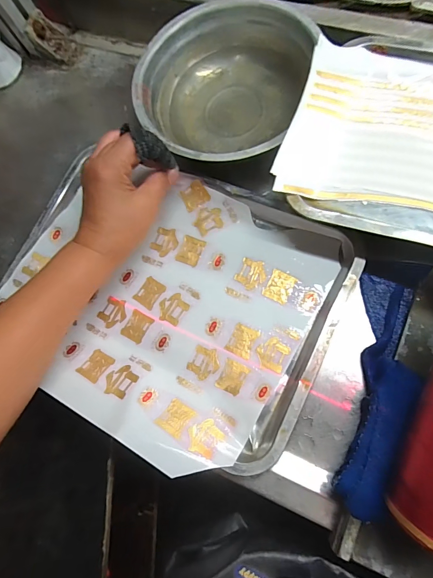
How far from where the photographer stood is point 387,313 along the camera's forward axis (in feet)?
1.058

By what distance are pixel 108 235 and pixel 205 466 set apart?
0.224 m

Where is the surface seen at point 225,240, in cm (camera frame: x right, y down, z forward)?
(1.0, -5.1, 38.1)

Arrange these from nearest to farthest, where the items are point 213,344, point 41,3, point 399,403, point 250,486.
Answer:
point 399,403 → point 250,486 → point 213,344 → point 41,3

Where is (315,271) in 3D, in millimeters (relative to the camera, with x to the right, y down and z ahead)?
(100, -16, 349)

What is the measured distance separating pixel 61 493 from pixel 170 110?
21.96 inches

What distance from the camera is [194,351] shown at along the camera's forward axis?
0.351 meters

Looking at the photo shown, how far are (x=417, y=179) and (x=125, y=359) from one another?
0.324 metres

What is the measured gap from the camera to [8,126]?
505 millimetres

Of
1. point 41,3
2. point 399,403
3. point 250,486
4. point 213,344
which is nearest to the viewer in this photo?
point 399,403

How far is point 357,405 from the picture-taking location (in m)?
0.302

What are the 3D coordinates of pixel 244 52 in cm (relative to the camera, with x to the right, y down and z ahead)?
(3.3, -27.0, 42.9)

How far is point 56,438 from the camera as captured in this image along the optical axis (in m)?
0.532

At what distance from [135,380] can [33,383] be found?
87 mm

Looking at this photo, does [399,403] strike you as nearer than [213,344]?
Yes

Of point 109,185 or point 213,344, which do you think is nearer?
point 109,185

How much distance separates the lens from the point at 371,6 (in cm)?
40.4

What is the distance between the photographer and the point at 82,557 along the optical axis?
48.0 cm

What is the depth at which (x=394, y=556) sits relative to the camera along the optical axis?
0.247 m

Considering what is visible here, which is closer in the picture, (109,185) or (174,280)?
(109,185)

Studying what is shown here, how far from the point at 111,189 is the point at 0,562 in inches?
21.95

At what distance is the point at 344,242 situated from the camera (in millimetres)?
340

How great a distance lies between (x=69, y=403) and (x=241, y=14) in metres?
0.455
